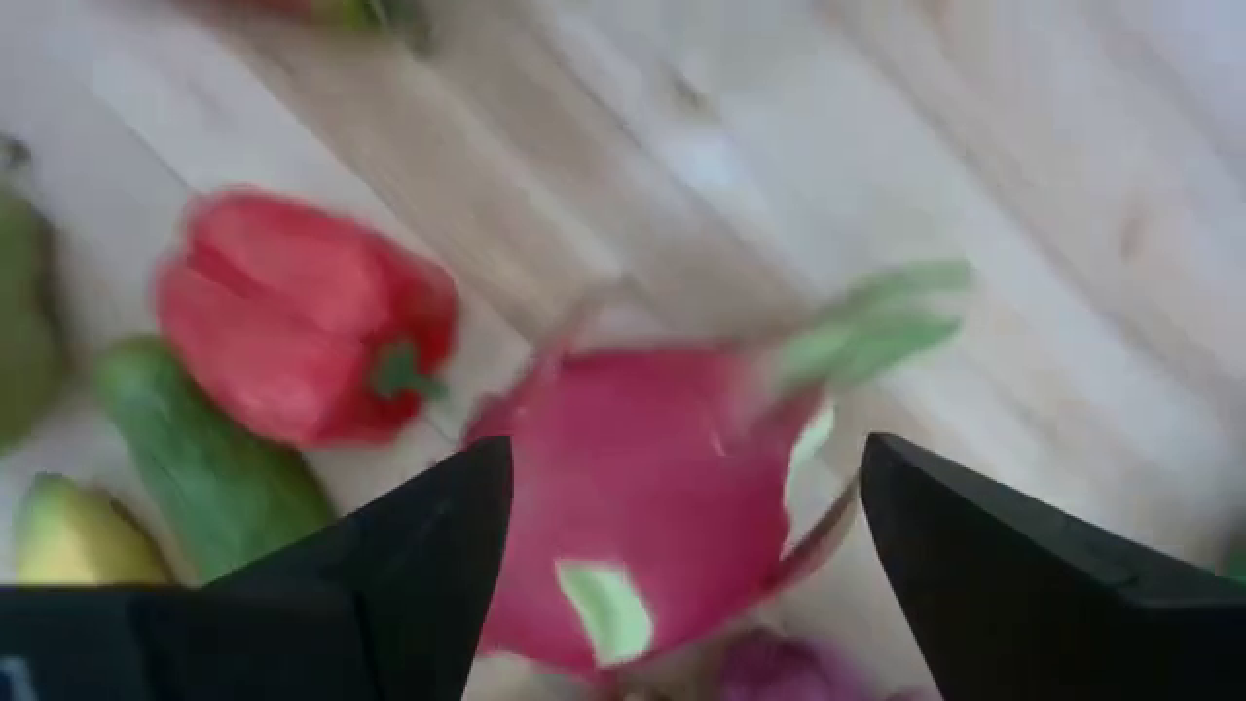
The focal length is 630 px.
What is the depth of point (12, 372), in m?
0.196
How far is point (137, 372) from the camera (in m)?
0.202
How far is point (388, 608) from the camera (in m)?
0.064
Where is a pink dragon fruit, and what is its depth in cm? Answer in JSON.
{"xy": [653, 495], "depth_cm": 15.1}
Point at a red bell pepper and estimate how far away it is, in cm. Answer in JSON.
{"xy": [293, 320], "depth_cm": 17.1}
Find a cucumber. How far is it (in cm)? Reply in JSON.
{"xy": [195, 458], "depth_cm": 19.7}
